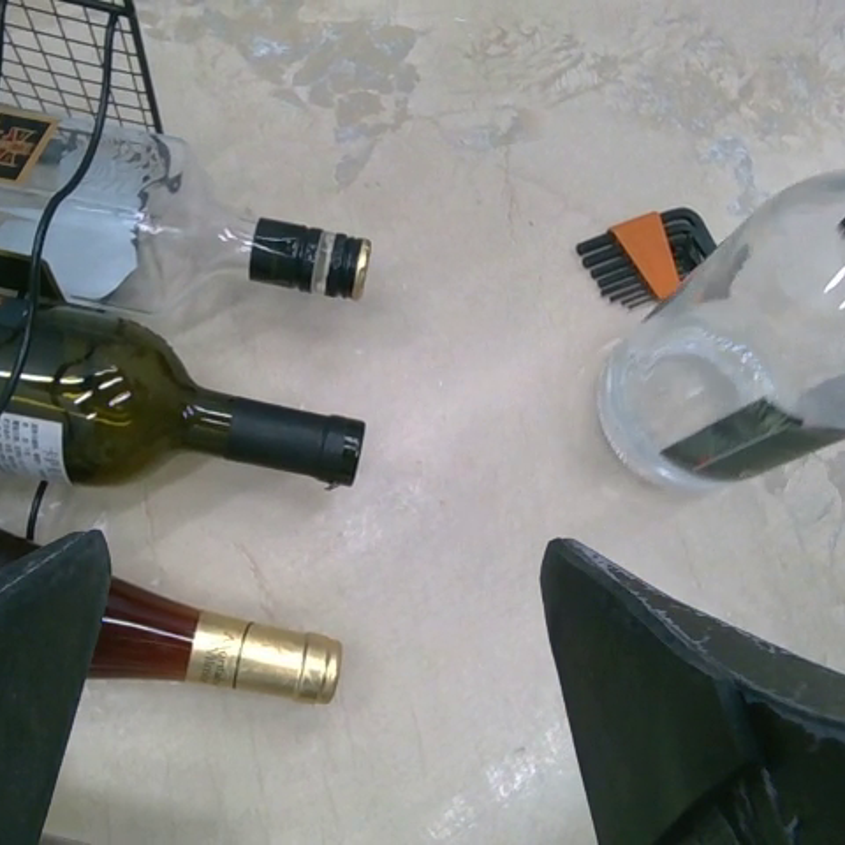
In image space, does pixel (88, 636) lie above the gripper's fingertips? Nope.
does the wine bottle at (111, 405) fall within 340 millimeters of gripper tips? Yep.
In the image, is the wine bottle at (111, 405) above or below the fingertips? Above.
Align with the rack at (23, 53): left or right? left
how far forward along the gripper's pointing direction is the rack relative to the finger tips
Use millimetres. 350
